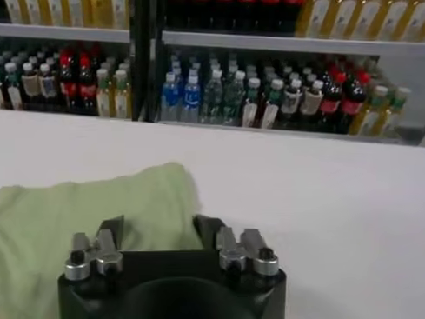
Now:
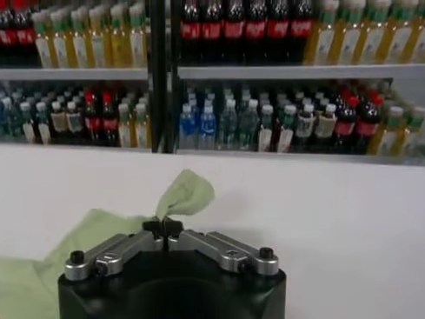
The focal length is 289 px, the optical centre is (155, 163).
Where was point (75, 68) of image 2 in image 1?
[48, 25]
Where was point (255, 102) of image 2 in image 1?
[242, 74]
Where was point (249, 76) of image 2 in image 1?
[238, 45]
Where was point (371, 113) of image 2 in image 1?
[357, 91]
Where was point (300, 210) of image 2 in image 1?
[301, 194]
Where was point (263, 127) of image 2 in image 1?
[249, 101]
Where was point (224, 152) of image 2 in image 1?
[207, 126]
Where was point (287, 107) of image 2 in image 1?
[274, 81]
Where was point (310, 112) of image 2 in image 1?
[297, 88]
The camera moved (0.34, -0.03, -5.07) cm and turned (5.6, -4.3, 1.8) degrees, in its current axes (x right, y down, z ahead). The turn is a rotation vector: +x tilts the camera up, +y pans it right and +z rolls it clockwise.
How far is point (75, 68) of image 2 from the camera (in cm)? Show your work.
Same point in image 1: (48, 25)
Lens distortion: small
With the camera's turn undone = (48, 25) rotated by (-5.6, 4.3, -1.8) degrees = (72, 64)
Parallax in y = 64 - 68 = -4 px, too small to triangulate
Depth by eye ≈ 111.2 cm
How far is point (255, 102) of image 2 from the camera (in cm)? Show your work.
Same point in image 1: (242, 74)
Lens distortion: small
With the camera's turn undone = (242, 74) rotated by (-5.6, 4.3, -1.8) degrees = (261, 99)
Parallax in x = 261 - 255 = 6 px, too small to triangulate
Depth by eye ≈ 106.0 cm
